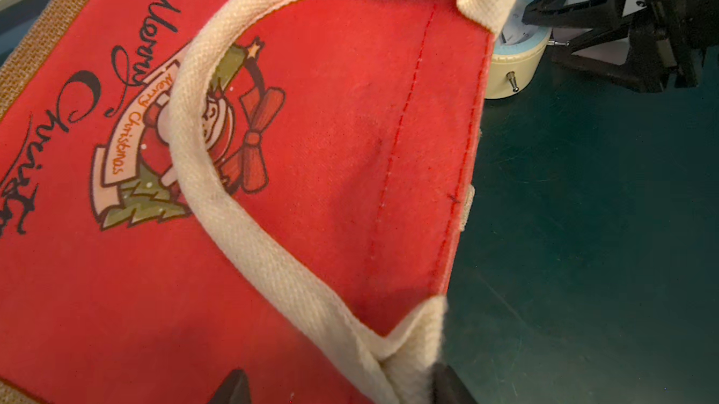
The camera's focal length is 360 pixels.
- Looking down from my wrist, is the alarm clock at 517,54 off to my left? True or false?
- false
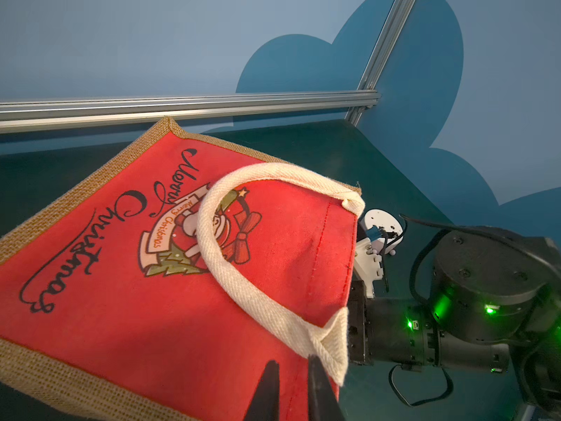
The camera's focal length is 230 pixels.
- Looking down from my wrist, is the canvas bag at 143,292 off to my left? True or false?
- true
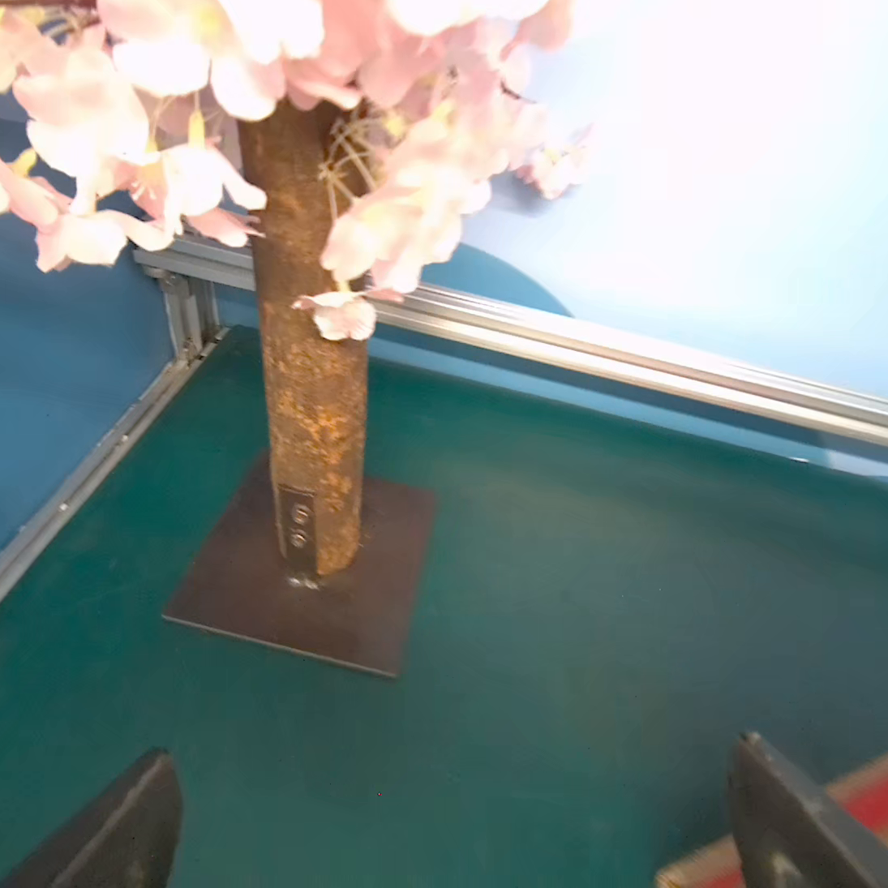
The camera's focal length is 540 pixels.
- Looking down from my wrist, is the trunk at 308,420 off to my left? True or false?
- true
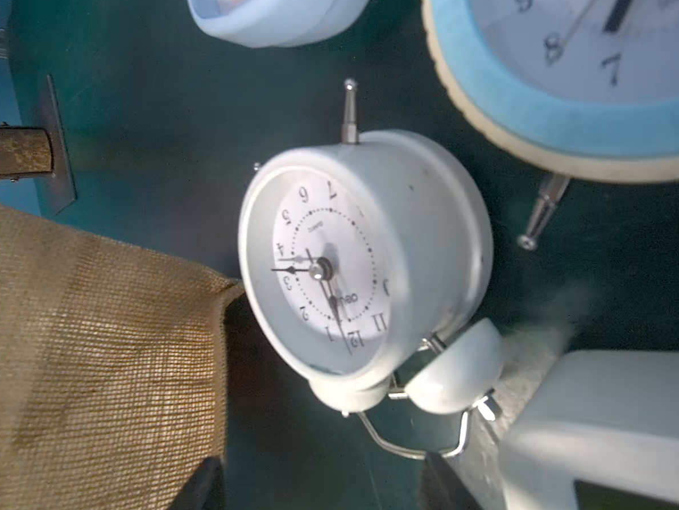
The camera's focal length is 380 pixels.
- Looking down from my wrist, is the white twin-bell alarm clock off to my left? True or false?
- false
